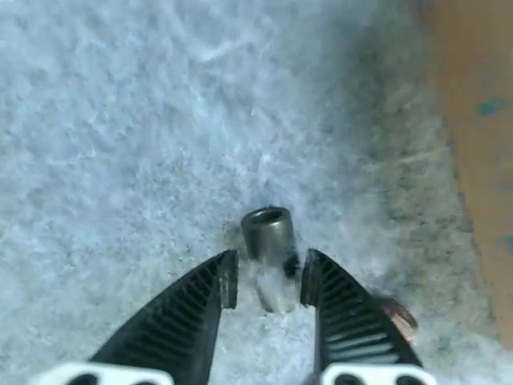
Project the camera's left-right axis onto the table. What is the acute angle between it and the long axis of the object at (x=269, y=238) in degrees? 77 deg
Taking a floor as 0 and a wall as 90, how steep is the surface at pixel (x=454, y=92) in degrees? 89 deg
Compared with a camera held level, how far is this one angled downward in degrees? 75 deg
